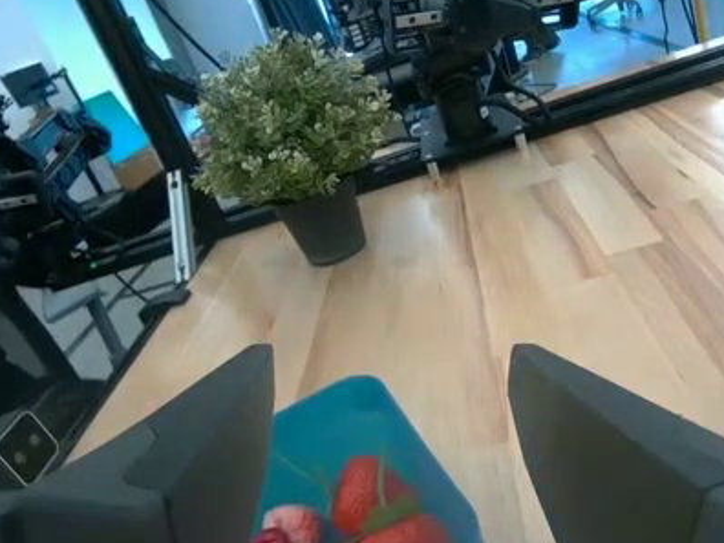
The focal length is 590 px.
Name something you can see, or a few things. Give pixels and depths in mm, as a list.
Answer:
- tupperware (350, 459): 293 mm

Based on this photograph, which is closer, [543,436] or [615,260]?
[543,436]

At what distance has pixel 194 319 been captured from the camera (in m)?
0.610

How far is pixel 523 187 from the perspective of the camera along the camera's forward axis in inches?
23.70

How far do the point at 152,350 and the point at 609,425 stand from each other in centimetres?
55.8

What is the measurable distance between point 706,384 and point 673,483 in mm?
282

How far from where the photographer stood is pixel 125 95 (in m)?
0.721

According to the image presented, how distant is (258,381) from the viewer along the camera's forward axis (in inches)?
3.50

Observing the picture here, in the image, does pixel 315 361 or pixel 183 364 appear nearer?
pixel 315 361

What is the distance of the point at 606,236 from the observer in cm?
46.5

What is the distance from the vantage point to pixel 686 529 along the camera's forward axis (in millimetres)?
63

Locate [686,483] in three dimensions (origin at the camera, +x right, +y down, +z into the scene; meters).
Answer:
(0.034, 0.022, 0.062)

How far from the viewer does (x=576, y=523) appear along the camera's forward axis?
0.085m

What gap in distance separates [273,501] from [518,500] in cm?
12.0

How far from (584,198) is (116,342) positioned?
0.488m

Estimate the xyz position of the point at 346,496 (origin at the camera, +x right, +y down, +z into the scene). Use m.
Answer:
(-0.007, 0.105, 0.278)

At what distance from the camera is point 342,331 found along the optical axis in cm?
48.0

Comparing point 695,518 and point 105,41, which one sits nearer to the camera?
point 695,518
